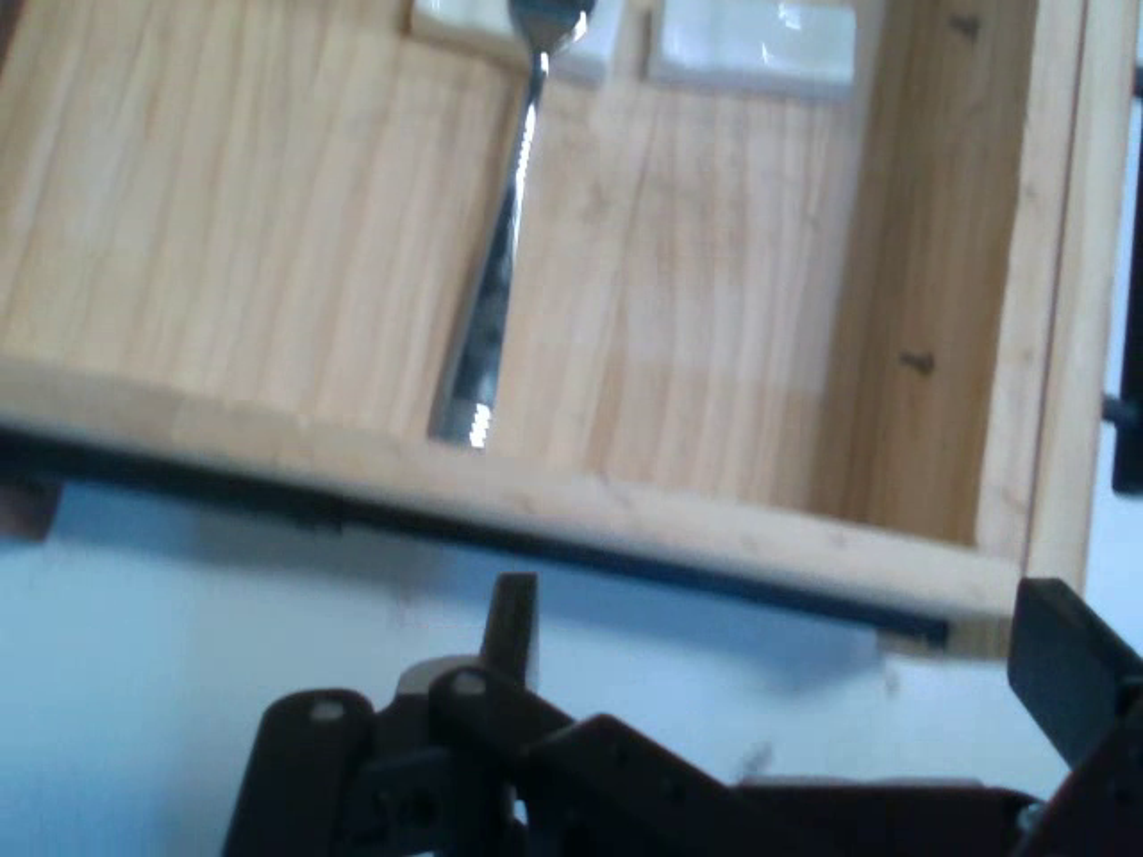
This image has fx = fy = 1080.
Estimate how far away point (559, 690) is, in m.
0.384
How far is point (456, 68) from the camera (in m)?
0.396
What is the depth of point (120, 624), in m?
0.372
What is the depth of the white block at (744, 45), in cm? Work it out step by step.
Real span ≈ 7.4 cm
Edges: (652, 40), (855, 53)
Apparent span = √((855 − 652)² + (53 − 40)²) = 203 px
Distance from the camera = focal length × real span ÷ apparent span = 1080 × 7.4 ÷ 203 = 39.4 cm
